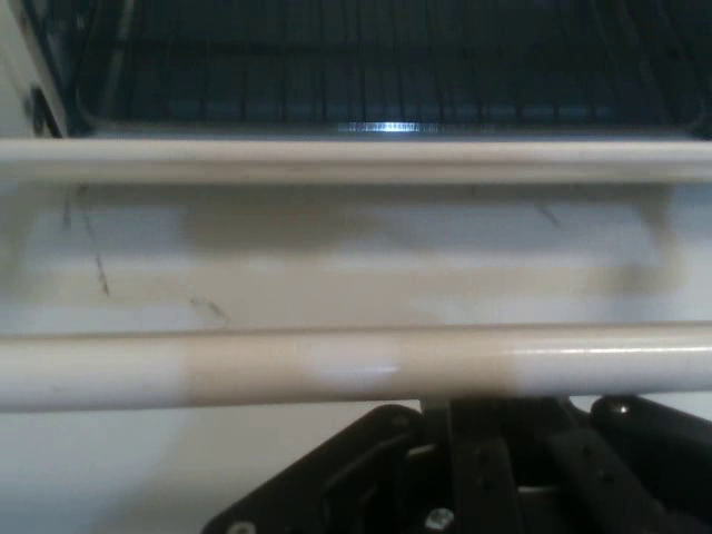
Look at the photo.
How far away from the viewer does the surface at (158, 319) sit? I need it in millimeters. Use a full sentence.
Measured from the camera, the surface at (158, 319) is 361 mm away.
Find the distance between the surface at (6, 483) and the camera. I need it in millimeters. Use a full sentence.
Looking through the camera, the surface at (6, 483) is about 312 mm away.
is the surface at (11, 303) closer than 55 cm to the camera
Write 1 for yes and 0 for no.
1
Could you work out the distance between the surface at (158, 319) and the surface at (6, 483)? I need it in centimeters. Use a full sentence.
In the real scene, the surface at (158, 319) and the surface at (6, 483) are separated by 10.3 cm, point to point.
